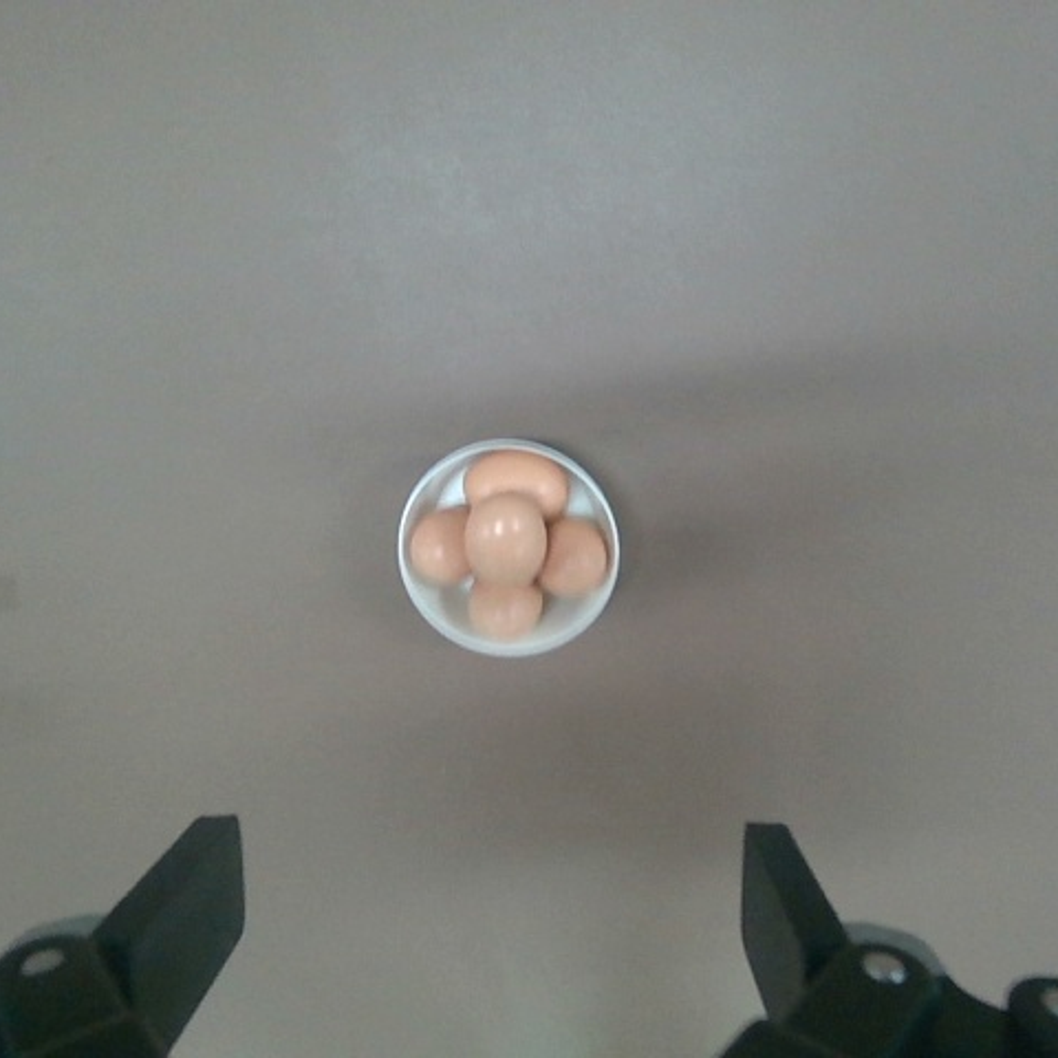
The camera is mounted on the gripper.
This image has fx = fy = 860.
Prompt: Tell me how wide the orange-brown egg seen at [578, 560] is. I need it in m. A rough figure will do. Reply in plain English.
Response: The width across the orange-brown egg seen at [578, 560] works out to 0.03 m.

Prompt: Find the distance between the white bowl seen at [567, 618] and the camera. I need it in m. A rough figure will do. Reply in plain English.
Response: The white bowl seen at [567, 618] appears at a camera distance of 0.48 m.

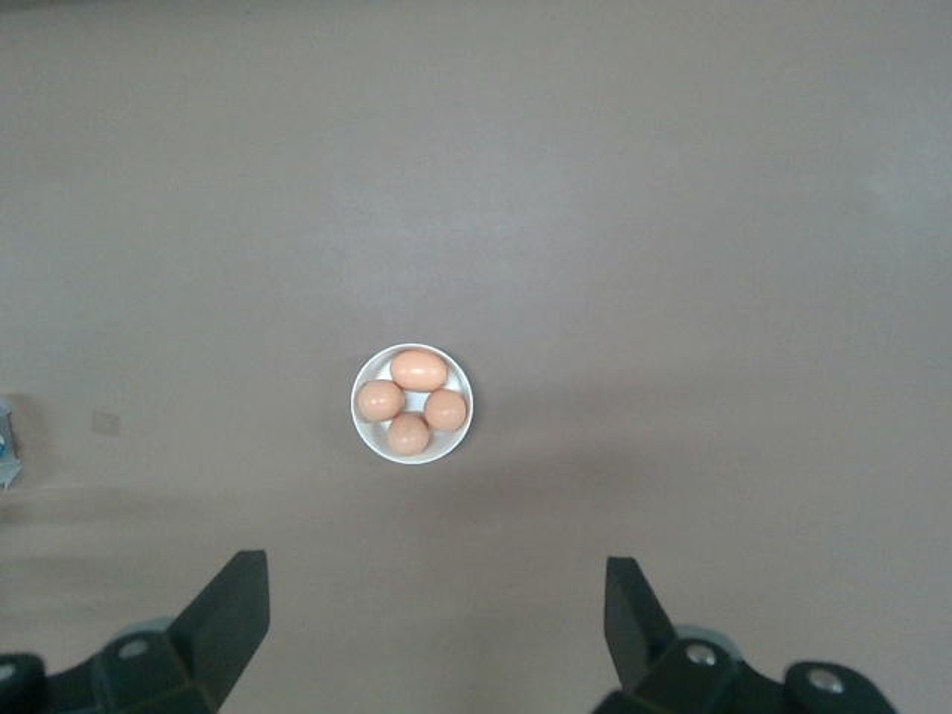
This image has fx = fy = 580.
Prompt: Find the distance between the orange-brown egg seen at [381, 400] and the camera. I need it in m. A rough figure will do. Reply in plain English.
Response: The orange-brown egg seen at [381, 400] appears at a camera distance of 0.56 m.

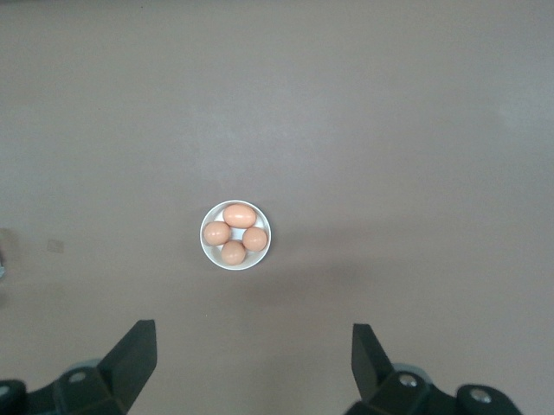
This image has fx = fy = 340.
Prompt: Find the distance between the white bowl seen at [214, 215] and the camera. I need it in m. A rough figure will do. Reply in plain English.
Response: The white bowl seen at [214, 215] appears at a camera distance of 0.59 m.

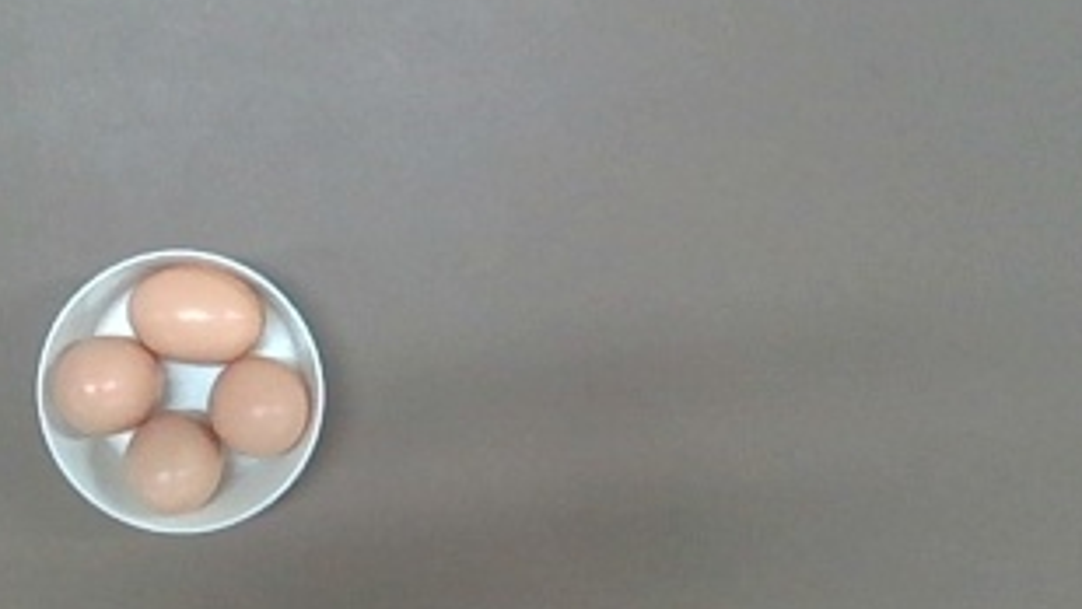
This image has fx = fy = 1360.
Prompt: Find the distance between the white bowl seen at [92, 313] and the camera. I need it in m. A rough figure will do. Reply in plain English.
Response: The white bowl seen at [92, 313] appears at a camera distance of 0.58 m.

